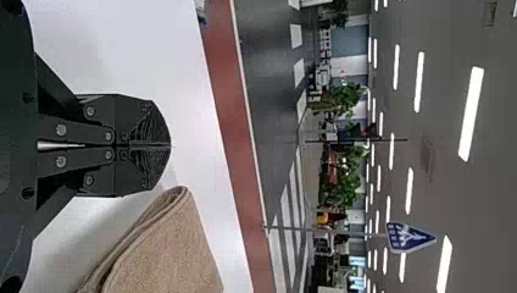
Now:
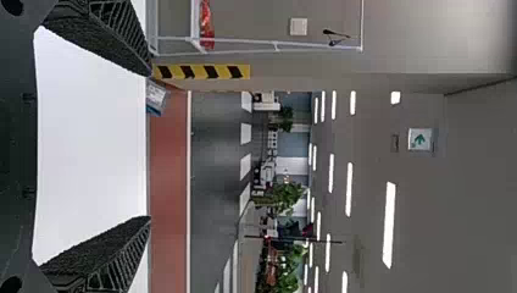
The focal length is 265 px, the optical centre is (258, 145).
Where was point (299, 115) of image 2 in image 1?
[354, 4]
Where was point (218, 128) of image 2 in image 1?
[267, 33]
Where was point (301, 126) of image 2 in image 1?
[358, 18]
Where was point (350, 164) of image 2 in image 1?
[421, 53]
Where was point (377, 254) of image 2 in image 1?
[452, 149]
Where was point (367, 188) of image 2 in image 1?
[443, 78]
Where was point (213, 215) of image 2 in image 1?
[274, 125]
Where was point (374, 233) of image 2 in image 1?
[449, 127]
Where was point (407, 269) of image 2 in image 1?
[490, 161]
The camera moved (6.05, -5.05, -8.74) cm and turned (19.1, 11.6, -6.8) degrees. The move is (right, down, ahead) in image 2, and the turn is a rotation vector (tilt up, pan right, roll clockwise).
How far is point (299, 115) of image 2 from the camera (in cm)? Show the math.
Match in image 1: (354, 4)
Lens distortion: small
Corrected for the turn = (354, 4) rotated by (-19.1, -11.6, 6.8) degrees = (299, 115)
Parallax in x = 299 - 299 = 0 px, too small to triangulate
Depth by eye ≈ 1276.1 cm
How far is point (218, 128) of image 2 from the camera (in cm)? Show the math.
Match in image 1: (267, 33)
Lens distortion: small
Corrected for the turn = (267, 33) rotated by (-19.1, -11.6, 6.8) degrees = (221, 125)
Parallax in x = 221 - 218 = 3 px, too small to triangulate
Depth by eye ≈ 452.9 cm
